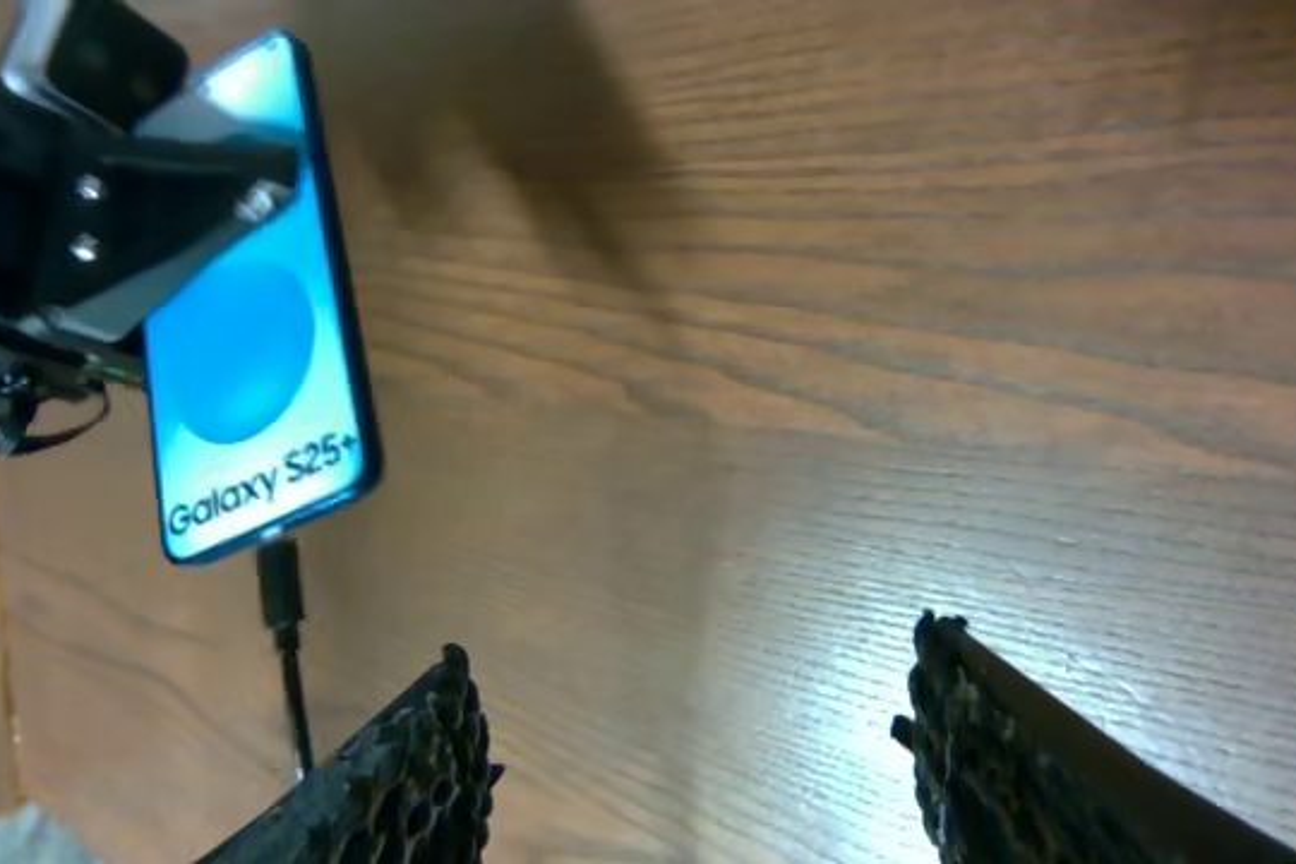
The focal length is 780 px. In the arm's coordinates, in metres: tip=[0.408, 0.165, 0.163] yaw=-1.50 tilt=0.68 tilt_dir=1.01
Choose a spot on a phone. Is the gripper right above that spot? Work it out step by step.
Phone: pixel (265, 435)
Going straight down, the gripper lands at: (979, 521)
Error right in the image ≈ -0.158 m
Error up in the image ≈ 0.026 m
Image right, in the arm's axes = (cos(yaw), sin(yaw)) = (cos(-1.50), sin(-1.50)) = (0.071, -0.997)
Image up, in the arm's axes = (-sin(yaw), cos(yaw)) = (0.997, 0.071)
Move = error right × image right + error up × image up = -0.158 × (0.071, -0.997) + 0.026 × (0.997, 0.071) = (0.015, 0.159) m
New position = tip + move = (0.408, 0.165) + (0.015, 0.159) = (0.423, 0.324) m
Length of the move = √(0.015² + 0.159²) = 0.160 m
Lined up (within 0.02 m)? 0.160 ≥ 0.02, so no
